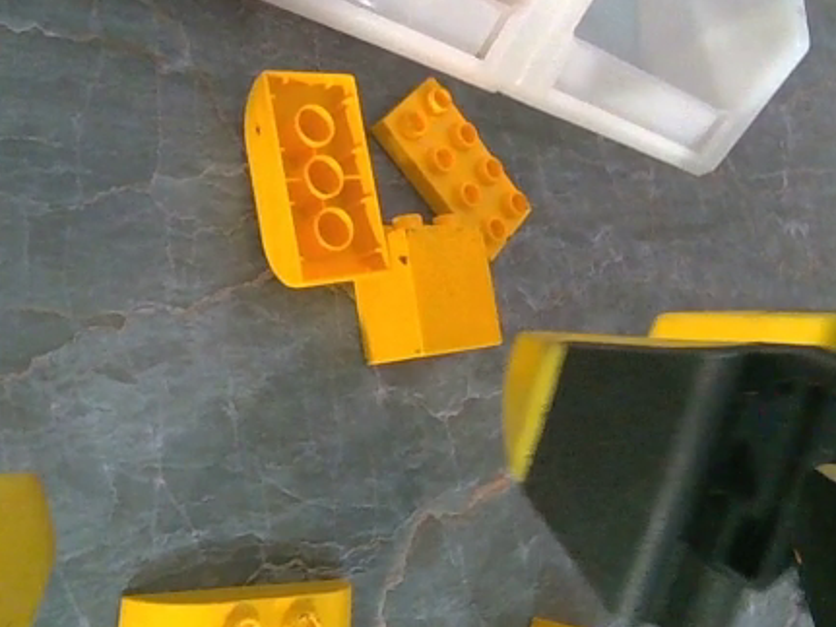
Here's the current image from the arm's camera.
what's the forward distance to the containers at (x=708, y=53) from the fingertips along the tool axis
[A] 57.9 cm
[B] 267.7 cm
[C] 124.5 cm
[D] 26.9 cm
D
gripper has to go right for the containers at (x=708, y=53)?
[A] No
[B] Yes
B
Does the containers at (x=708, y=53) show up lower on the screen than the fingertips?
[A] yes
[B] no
B
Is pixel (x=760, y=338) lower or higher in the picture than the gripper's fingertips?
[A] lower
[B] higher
B
